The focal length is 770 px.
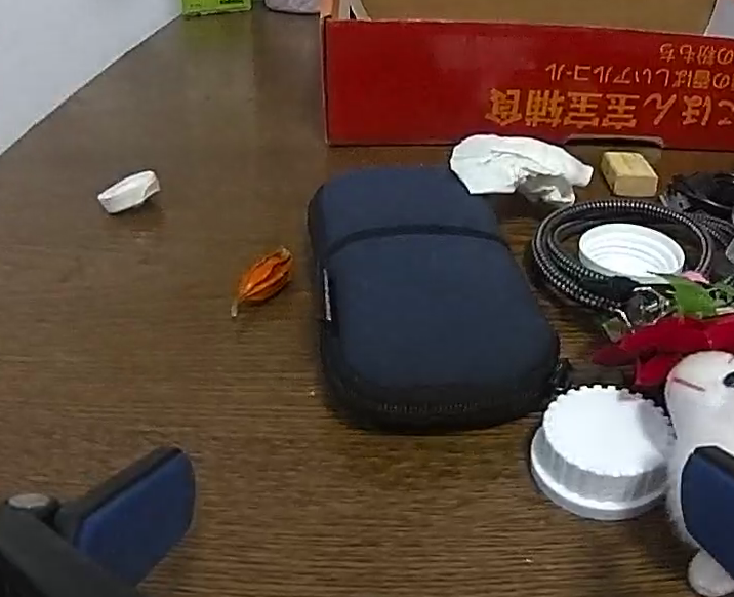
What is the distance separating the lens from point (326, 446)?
224 mm

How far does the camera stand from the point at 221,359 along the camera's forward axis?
0.852ft

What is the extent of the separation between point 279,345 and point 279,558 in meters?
0.09

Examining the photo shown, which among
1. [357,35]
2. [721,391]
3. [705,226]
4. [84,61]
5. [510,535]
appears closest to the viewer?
[721,391]

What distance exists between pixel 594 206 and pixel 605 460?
15.5 centimetres

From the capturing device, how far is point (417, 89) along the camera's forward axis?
393mm

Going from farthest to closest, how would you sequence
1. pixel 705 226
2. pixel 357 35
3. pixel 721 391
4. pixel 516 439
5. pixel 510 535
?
pixel 357 35 → pixel 705 226 → pixel 516 439 → pixel 510 535 → pixel 721 391

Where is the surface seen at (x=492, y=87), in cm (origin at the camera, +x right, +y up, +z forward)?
(6.6, 11.2, 39.1)

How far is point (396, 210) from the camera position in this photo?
0.28 meters

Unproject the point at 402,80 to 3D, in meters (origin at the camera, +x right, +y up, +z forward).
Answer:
(0.018, 0.114, 0.390)

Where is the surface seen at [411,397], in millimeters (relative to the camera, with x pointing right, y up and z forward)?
(12, -28, 212)

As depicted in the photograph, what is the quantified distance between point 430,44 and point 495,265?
0.569 ft

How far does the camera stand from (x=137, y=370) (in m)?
0.25

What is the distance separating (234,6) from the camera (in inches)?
29.15

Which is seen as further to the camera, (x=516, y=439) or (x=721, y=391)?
(x=516, y=439)

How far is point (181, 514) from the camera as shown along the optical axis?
143mm

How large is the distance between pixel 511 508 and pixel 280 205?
0.20 m

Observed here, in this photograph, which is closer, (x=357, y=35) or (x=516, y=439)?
(x=516, y=439)

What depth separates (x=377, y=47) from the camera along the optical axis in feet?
1.24

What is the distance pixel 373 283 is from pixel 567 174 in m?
0.12

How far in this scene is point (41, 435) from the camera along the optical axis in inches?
8.95

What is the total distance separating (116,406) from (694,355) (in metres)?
0.18

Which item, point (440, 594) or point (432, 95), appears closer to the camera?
point (440, 594)
